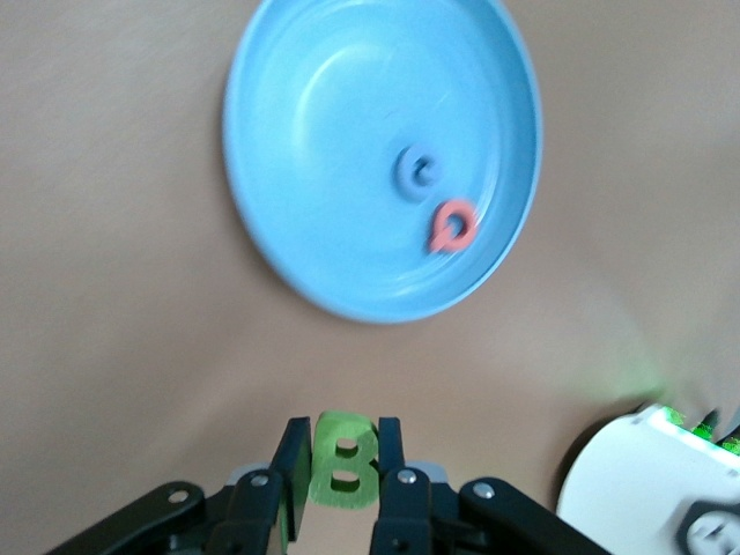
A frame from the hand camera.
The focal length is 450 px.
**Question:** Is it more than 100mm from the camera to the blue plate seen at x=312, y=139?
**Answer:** yes

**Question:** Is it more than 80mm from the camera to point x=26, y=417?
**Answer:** yes

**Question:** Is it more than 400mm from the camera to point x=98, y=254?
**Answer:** no

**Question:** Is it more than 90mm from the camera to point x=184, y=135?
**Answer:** yes

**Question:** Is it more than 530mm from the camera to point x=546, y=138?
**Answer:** no

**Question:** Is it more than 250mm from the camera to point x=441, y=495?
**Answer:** no

